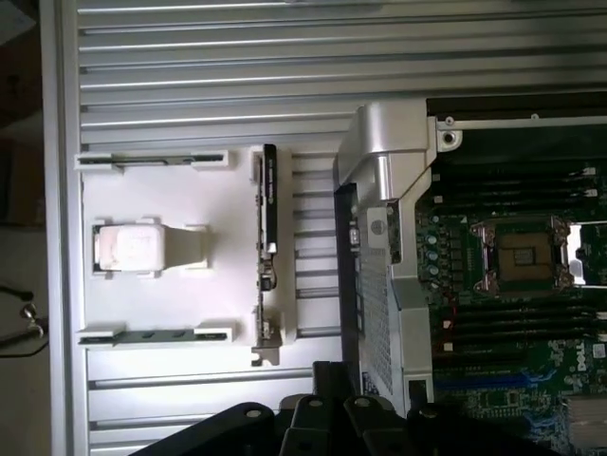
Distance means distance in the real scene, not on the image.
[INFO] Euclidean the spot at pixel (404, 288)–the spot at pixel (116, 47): 38.1 cm
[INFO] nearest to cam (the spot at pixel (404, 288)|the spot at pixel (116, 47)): the spot at pixel (404, 288)
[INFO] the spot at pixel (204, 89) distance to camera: 38.6 cm
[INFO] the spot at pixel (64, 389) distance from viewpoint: 36.9 cm
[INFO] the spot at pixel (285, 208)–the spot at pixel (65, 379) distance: 28.0 cm
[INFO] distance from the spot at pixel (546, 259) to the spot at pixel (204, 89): 38.3 cm
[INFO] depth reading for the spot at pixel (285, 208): 37.8 cm
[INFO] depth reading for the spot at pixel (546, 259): 36.0 cm
